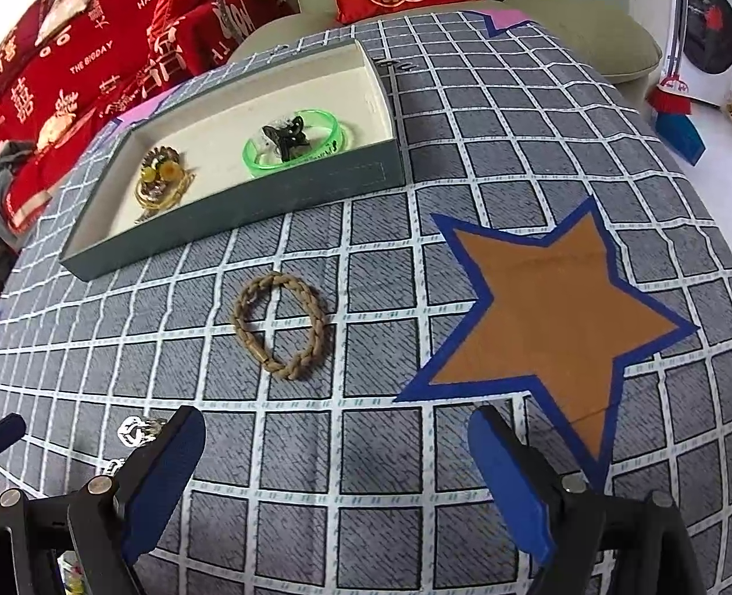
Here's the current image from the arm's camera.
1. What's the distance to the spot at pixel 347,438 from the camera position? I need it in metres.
The camera sees the spot at pixel 347,438 at a depth of 0.140 m.
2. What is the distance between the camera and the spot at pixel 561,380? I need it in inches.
The depth of the spot at pixel 561,380 is 5.3 in.
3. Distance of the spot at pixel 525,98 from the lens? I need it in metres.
Relative to the camera, the spot at pixel 525,98 sits at a depth of 0.241 m.
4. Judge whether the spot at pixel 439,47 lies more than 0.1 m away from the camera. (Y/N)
Y
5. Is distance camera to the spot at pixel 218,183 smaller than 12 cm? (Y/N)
N
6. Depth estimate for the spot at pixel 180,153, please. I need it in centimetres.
The camera sees the spot at pixel 180,153 at a depth of 30.1 cm.
